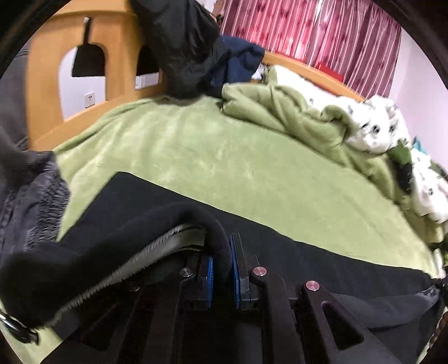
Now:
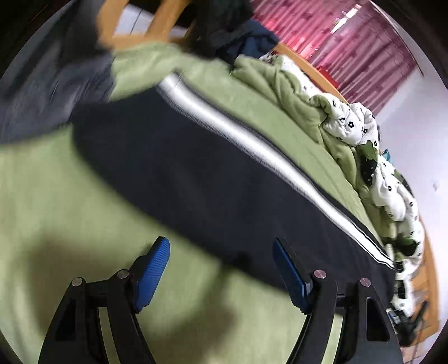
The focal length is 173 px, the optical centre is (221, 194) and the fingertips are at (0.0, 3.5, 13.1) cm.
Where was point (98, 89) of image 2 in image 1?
[48, 221]
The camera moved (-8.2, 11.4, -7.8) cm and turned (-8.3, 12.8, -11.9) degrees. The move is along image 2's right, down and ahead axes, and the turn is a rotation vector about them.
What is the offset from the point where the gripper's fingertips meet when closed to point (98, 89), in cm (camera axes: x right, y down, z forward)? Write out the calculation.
In image 1: (48, 221)
Lens distortion: too large to triangulate
Depth ~ 16.4 cm
Right of the camera ~ -17.4 cm
Down from the camera ~ -14.9 cm
Offset = (right, down, depth) - fingertips = (-17.4, -14.9, 16.4) - (0.0, 3.5, 13.1) = (-17.4, -18.4, 3.3) cm
Between the fingers? no
